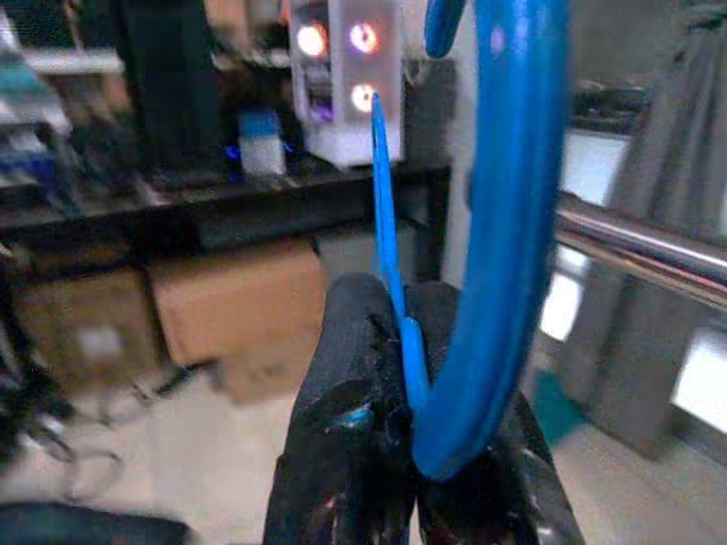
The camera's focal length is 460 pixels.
(1) Which of these two is further from the camera: the spot at (445, 427), the spot at (25, 65)?
Solution: the spot at (25, 65)
(2) distance from camera to the spot at (406, 361)?
Solution: approx. 0.067 m
(3) The spot at (627, 244) — depth?
Solution: approx. 0.179 m
(4) Find the depth of the spot at (663, 128).
Solution: approx. 0.878 m
(5) From the camera, how far is the spot at (356, 391)?
Solution: approx. 0.062 m
(6) 0.03 m: is the spot at (423, 518) farther than that from the camera?
Solution: yes
(7) Next, the distance between the spot at (627, 244) and the spot at (356, 391).
Solution: approx. 0.159 m
